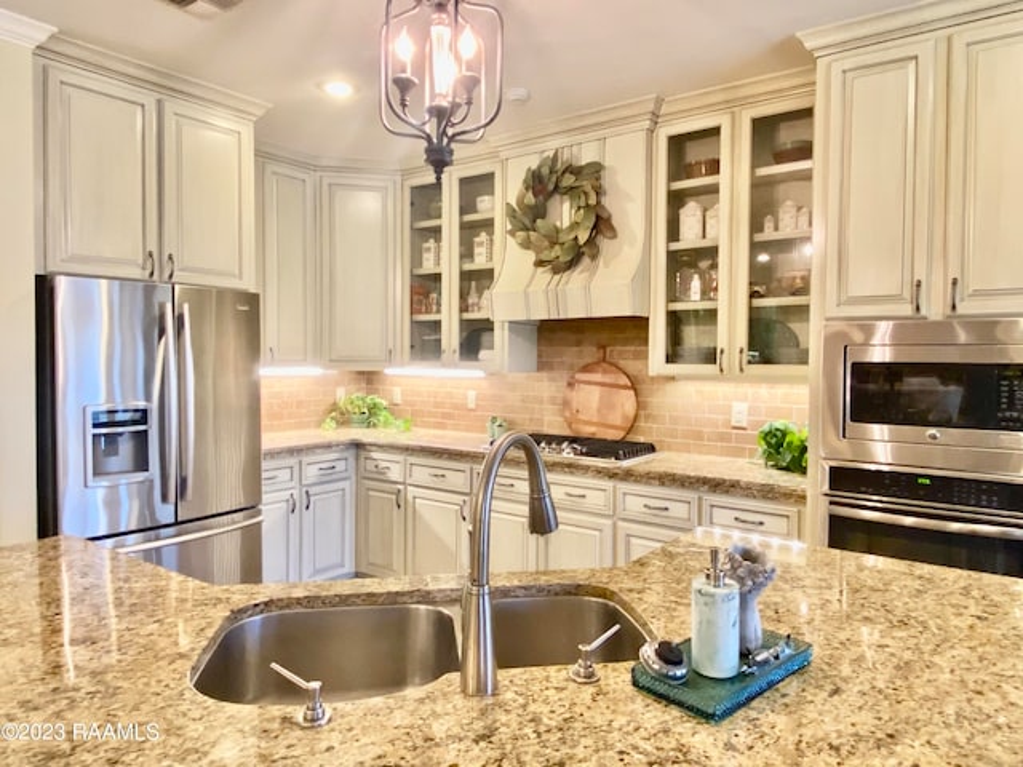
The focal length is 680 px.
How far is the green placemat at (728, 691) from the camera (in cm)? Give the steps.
Edges: (637, 689), (811, 644)
Real size: about 25.2 cm
Size in the image = sqrt((811 - 637)^2 + (689 - 644)^2) = 180 px
Depth = focal length * real size / size in the image = 680 * 25.2 / 180 = 95.2 cm
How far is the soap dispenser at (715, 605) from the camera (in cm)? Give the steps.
Edges: (716, 547), (716, 679)
Real size: about 19.0 cm
Size in the image = 679 - 547 = 132 px
Depth = focal length * real size / size in the image = 680 * 19.0 / 132 = 97.9 cm
